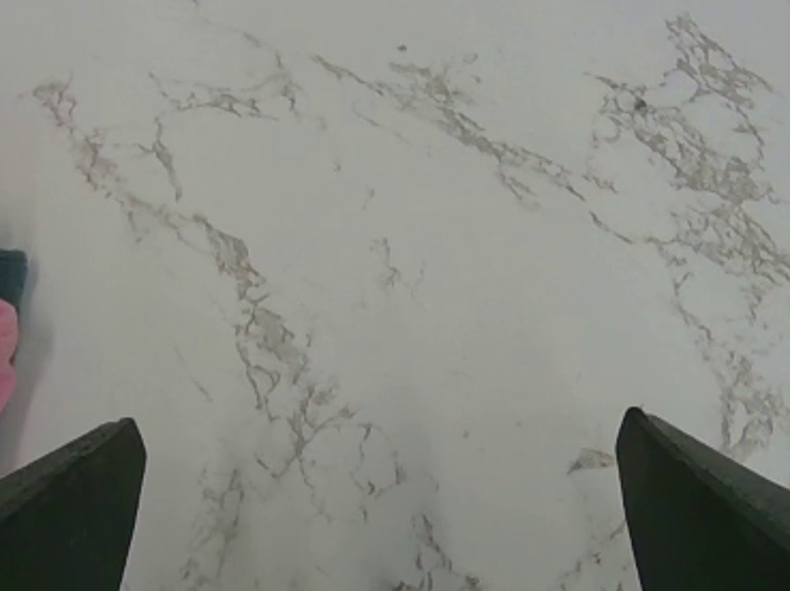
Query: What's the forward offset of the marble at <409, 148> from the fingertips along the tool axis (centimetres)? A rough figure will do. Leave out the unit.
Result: 15
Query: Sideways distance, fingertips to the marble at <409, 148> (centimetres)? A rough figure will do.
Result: right by 1
